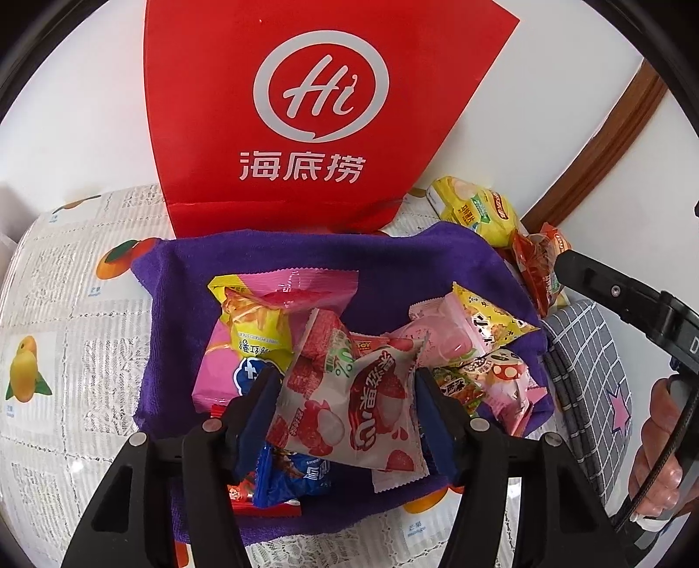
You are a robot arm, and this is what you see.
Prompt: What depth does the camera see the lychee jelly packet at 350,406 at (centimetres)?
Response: That's 10.4 centimetres.

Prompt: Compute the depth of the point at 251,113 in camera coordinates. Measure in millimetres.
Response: Looks like 128 millimetres.

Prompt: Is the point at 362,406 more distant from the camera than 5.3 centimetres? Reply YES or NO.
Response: YES

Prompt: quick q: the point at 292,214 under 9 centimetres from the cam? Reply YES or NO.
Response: NO

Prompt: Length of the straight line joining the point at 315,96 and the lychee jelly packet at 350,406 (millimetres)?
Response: It's about 173 millimetres.

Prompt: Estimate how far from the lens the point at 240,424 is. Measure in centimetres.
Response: It's about 7.3 centimetres away.

